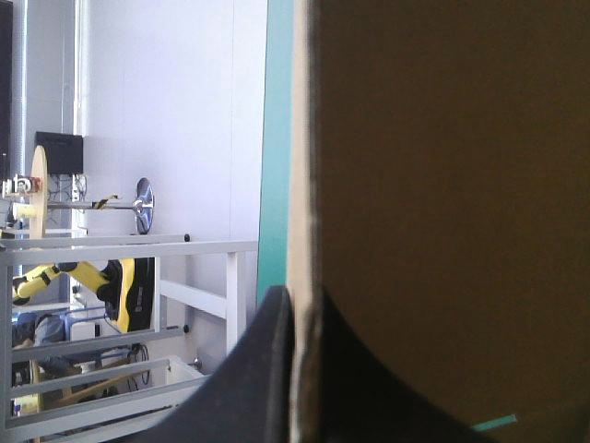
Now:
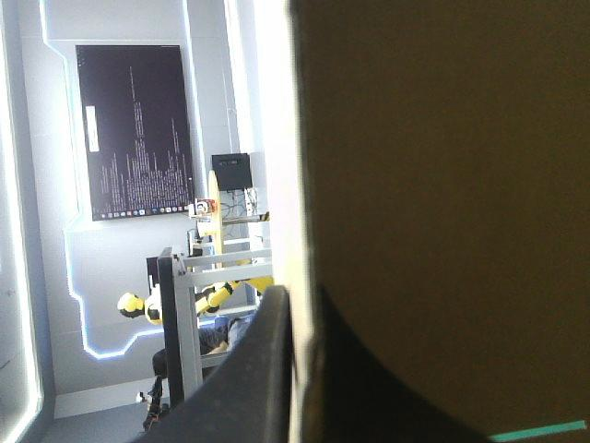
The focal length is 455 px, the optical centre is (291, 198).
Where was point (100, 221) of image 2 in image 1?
out of view
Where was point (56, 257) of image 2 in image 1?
out of view
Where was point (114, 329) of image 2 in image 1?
out of view
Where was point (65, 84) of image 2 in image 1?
out of view
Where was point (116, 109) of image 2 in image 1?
out of view
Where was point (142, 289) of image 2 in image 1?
out of view
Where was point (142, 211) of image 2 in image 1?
out of view
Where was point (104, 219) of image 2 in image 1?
out of view
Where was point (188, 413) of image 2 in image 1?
on the gripper
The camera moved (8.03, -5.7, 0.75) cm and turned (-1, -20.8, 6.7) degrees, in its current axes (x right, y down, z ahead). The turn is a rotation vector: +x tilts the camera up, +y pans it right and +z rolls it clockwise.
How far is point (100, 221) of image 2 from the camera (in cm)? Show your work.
In image 1: out of view, so can't triangulate
Depth by eye ≈ 473.8 cm
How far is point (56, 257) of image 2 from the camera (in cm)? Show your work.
In image 1: out of view, so can't triangulate
Depth by eye ≈ 468.1 cm
